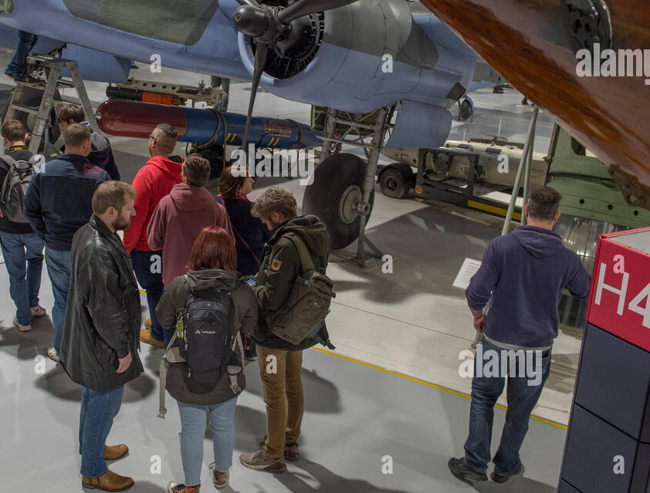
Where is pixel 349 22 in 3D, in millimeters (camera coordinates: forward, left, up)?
(6851, -250, 2312)

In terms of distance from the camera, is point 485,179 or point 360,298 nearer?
point 360,298

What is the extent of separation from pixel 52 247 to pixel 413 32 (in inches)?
189

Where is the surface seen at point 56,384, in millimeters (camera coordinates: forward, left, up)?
(5385, 2174, -1119)

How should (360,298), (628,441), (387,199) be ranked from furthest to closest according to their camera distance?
(387,199), (360,298), (628,441)

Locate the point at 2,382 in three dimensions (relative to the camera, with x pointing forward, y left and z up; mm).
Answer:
(5334, 2603, -1098)

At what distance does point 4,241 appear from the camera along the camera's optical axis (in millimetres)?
5759

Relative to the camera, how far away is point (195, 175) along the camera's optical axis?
195 inches

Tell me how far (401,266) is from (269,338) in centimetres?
438

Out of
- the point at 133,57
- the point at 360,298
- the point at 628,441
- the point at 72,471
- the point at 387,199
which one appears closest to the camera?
the point at 628,441

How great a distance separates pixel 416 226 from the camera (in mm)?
10093

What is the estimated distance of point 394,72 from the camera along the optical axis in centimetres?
754

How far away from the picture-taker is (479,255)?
29.7ft

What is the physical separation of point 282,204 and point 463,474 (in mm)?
2226

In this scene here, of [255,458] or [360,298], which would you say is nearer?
[255,458]

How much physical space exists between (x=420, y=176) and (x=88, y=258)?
7889mm

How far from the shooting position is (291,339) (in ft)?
14.1

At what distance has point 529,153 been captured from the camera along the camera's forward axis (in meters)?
5.91

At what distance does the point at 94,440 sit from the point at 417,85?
552cm

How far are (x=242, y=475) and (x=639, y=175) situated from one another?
10.9ft

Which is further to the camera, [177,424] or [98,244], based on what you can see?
[177,424]

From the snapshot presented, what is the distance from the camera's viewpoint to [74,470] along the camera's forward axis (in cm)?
447

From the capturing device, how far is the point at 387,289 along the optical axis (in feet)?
25.6
